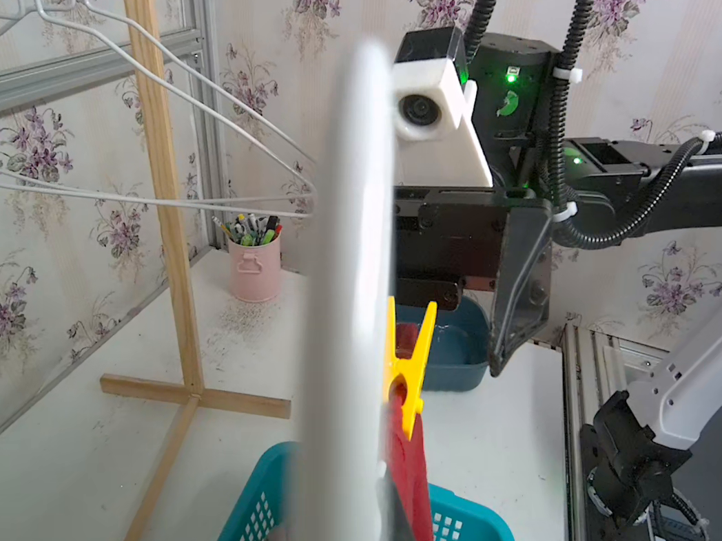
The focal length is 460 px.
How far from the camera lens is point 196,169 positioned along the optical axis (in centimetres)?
92.4

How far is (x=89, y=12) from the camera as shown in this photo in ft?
2.049

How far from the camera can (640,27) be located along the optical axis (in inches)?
23.97

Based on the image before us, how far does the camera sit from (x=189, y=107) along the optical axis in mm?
857

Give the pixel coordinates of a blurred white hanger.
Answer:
(349,298)

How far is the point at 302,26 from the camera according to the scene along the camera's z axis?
0.759 m

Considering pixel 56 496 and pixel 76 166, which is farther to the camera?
pixel 76 166

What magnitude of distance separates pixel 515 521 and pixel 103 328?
685mm

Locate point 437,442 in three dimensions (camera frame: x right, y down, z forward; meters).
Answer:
(0.105, 0.220, 0.657)

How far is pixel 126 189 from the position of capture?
2.523 feet

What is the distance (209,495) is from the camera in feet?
1.885

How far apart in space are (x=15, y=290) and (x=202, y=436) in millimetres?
309

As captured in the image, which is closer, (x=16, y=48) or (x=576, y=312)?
(x=16, y=48)

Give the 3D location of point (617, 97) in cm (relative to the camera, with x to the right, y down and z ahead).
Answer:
(37.5, -23.9, 66.0)

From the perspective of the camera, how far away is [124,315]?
32.68 inches

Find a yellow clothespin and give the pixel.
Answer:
(406,374)

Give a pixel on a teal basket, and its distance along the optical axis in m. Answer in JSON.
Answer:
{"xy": [473, 526], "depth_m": 0.472}

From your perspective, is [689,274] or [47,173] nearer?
[47,173]

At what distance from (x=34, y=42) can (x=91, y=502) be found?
527 millimetres

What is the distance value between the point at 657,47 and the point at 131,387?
0.855 metres
